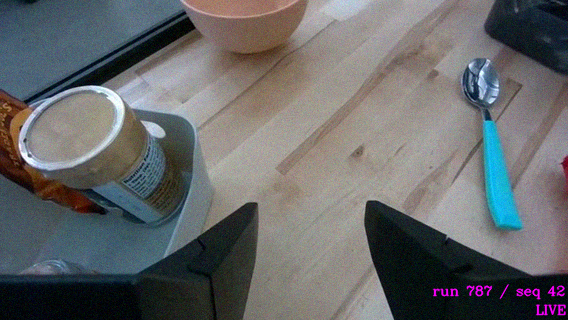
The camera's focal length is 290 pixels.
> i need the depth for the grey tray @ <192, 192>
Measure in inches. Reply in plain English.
Maybe 7.9 in.
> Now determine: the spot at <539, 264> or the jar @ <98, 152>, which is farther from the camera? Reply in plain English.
Probably the spot at <539, 264>.
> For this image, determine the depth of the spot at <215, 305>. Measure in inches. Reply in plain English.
Approximately 2.5 in.
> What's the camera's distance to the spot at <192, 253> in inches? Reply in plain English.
It's roughly 2.6 in from the lens.
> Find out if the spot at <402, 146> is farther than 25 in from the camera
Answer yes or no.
no
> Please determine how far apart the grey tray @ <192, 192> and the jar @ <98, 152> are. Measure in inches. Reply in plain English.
Roughly 2.6 in.
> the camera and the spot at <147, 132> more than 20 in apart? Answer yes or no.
no
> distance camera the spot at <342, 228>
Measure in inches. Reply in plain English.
I'd estimate 9.5 in.
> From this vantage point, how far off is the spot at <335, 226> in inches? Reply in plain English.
Maybe 9.6 in.
